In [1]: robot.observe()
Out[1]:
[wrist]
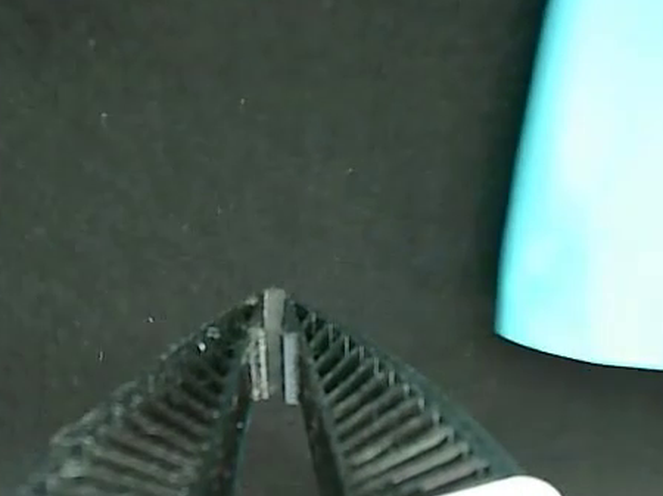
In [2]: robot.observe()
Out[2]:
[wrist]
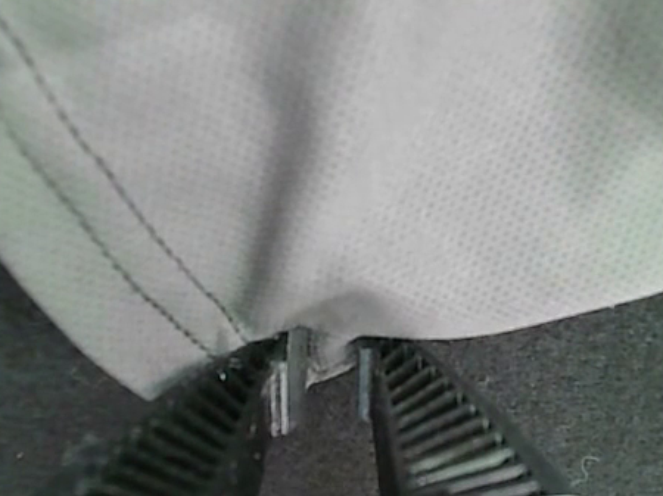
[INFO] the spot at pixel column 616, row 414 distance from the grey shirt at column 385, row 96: 3.7 in
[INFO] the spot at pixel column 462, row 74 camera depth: 5.5 in
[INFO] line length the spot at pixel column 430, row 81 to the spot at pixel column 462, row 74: 0.3 in
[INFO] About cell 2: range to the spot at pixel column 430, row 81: 5.4 in
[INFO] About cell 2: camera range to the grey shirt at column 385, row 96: 5.3 in
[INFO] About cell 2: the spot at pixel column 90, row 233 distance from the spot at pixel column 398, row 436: 2.9 in
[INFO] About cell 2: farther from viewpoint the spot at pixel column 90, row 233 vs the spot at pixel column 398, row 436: The spot at pixel column 90, row 233
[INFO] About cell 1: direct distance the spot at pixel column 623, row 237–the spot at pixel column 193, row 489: 6.0 in
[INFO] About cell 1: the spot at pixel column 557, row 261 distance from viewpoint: 7.8 in
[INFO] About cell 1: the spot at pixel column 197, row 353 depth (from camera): 4.4 in
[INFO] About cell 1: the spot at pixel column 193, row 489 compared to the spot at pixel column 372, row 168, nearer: The spot at pixel column 193, row 489
